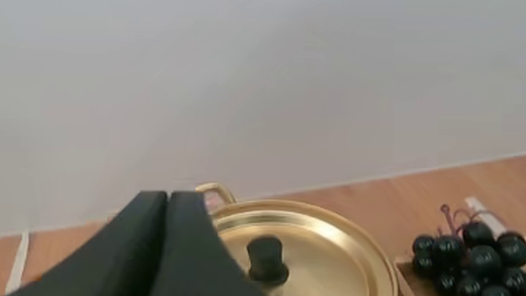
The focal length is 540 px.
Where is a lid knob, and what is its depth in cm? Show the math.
Location: (267, 271)
Edge pixels: (266, 235), (269, 285)
Span in the image = √((269 − 266)² + (285 − 235)²) = 50 px
True span ≈ 2.9 cm
Distance = focal length × true span ÷ span in the image = 540 × 2.9 ÷ 50 = 31.3 cm
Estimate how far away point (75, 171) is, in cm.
53.6
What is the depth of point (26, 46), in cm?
48.2
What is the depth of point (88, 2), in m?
0.472
